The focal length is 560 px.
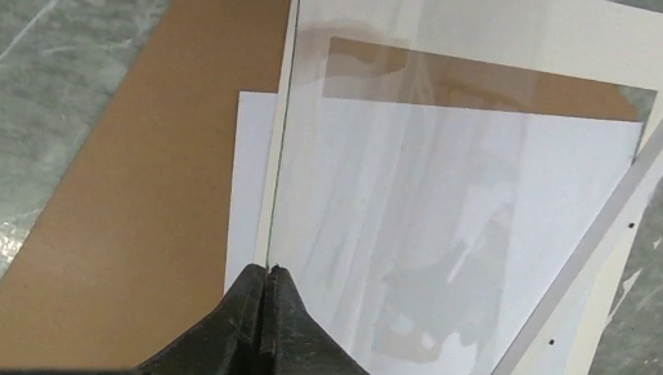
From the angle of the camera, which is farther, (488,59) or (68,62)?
(488,59)

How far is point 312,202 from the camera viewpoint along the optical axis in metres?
0.351

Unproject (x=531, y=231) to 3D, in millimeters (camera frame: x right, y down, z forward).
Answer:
(145, 32, 415)

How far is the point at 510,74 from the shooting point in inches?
14.60

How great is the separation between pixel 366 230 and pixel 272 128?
0.095 m

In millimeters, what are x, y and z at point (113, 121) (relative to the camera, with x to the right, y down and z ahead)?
(-120, -36, 299)

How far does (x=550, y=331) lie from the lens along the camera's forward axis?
0.454 metres

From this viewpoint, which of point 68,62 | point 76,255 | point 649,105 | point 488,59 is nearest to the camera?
point 68,62

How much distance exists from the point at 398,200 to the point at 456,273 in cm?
7.8

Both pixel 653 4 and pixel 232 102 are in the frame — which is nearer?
pixel 232 102

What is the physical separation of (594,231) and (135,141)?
341 mm

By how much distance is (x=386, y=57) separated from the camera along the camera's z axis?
1.114 feet

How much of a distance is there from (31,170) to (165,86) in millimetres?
86

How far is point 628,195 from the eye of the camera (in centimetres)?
43.6

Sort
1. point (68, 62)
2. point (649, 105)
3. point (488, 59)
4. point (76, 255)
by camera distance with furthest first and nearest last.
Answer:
point (649, 105)
point (488, 59)
point (76, 255)
point (68, 62)

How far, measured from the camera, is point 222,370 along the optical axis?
0.249ft

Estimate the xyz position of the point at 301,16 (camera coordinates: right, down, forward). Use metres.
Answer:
(-0.017, -0.096, 0.316)

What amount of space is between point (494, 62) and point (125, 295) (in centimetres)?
27.4

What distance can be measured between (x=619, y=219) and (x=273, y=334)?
41.7 cm

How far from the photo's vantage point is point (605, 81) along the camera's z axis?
397 mm

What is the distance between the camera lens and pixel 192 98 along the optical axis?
1.014ft

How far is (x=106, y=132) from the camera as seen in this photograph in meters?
0.299
